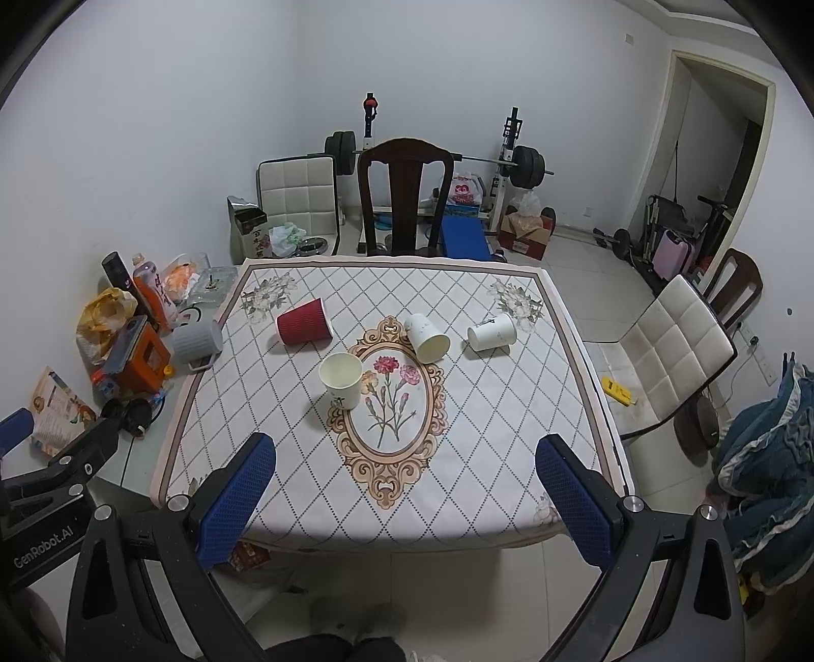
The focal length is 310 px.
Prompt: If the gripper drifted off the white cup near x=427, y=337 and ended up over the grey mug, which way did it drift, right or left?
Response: Left.

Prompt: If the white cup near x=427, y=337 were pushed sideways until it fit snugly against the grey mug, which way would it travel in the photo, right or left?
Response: Left.

